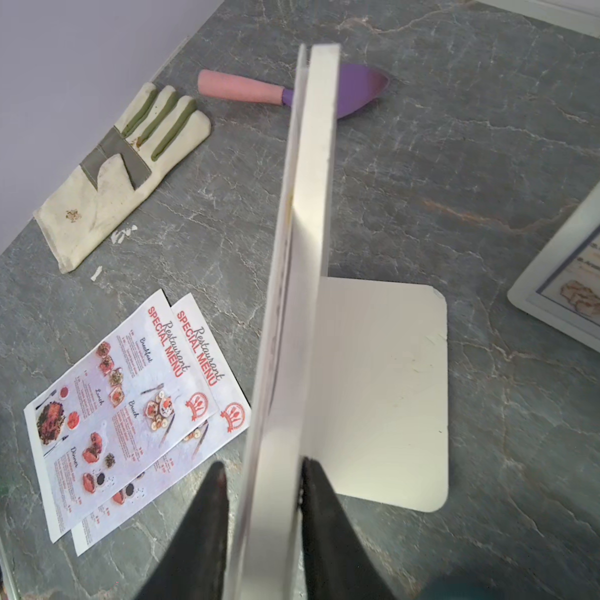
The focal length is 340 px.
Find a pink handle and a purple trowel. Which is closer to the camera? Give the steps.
Pink handle: pixel (226, 86), depth ≈ 38.2 cm
Purple trowel: pixel (363, 82), depth ≈ 34.2 cm
Compare the depths: 34.2 < 38.2
Closer: purple trowel
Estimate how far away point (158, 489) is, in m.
0.302
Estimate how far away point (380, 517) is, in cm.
24.1
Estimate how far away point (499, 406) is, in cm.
23.7
